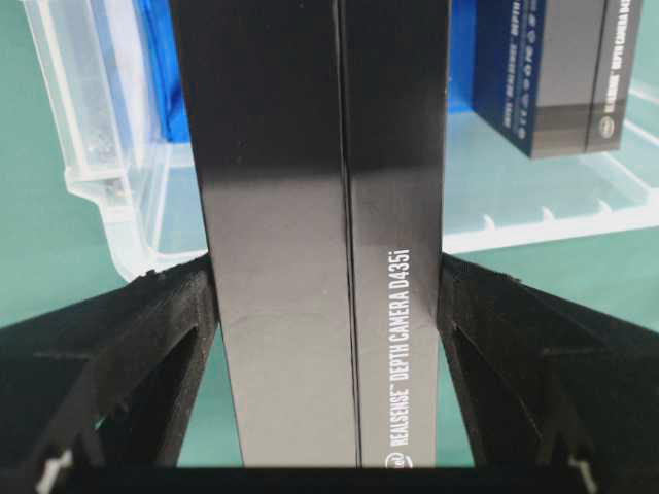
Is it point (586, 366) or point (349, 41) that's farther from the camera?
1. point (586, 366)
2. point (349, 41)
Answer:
2
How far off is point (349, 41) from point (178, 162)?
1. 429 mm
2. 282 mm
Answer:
2
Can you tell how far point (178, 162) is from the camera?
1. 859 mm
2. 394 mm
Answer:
2
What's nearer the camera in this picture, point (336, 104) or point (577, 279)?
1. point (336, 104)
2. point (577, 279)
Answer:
1
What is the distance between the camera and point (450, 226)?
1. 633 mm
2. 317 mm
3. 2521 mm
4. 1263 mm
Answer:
2
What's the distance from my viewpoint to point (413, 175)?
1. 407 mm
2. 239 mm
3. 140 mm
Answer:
3
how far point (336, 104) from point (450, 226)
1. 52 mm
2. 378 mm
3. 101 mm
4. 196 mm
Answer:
4
